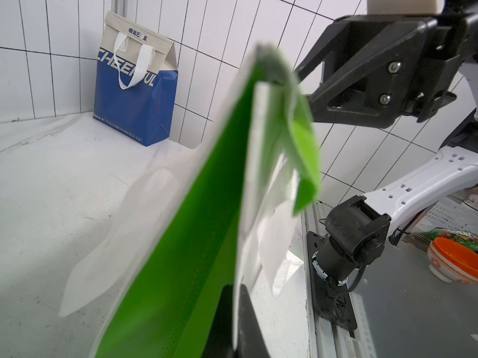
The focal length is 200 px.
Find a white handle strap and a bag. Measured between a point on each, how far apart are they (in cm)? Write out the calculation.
White handle strap: at (145, 52), depth ≈ 48.8 cm
Bag: at (137, 76), depth ≈ 50.2 cm
Gap across the image ≈ 5.3 cm
Depth gap = 50.2 - 48.8 = 1.4 cm
Distance = sqrt(gap across the image^2 + depth gap^2) = sqrt(5.3^2 + 1.4^2) = 5.5 cm
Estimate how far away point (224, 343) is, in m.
0.06
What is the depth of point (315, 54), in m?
0.17
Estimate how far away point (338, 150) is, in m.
0.59
